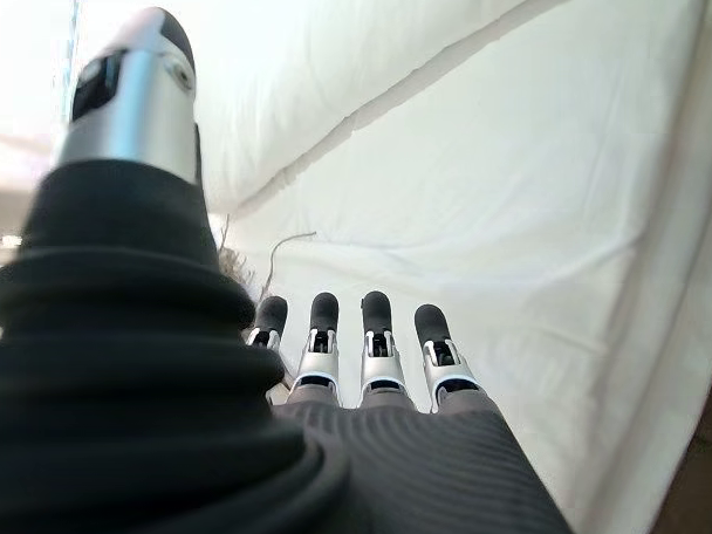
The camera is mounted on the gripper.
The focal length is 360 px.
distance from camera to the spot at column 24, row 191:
234.2 centimetres
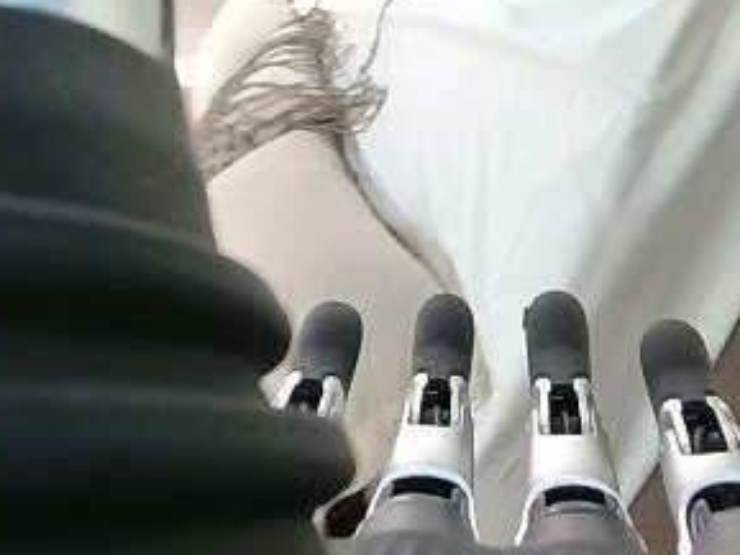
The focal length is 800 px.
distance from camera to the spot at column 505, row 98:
71.4 centimetres
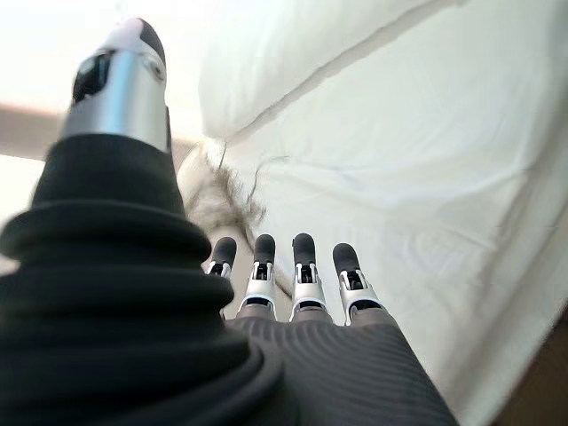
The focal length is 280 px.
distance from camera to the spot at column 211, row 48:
89.0 centimetres
